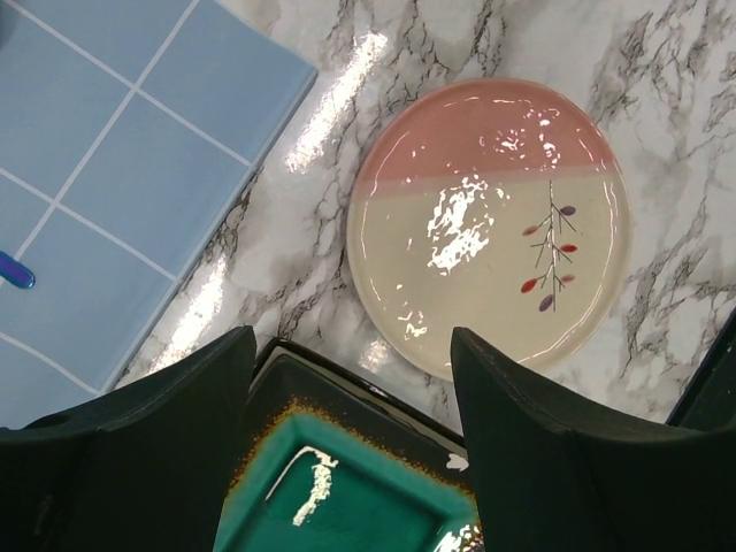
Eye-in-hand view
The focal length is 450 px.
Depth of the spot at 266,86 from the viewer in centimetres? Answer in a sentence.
The distance from the camera to the spot at 266,86 is 27 centimeters.
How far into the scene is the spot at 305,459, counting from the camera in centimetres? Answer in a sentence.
From the viewpoint of this photo, the spot at 305,459 is 28 centimeters away.
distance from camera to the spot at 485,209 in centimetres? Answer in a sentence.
Judging by eye, the spot at 485,209 is 31 centimeters from the camera.
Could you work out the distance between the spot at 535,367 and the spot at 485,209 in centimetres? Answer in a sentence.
A string stretched from the spot at 535,367 to the spot at 485,209 would measure 12 centimeters.
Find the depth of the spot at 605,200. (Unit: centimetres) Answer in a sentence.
The range from the camera to the spot at 605,200 is 33 centimeters.
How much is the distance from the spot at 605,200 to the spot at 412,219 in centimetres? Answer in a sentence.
The distance of the spot at 605,200 from the spot at 412,219 is about 15 centimeters.
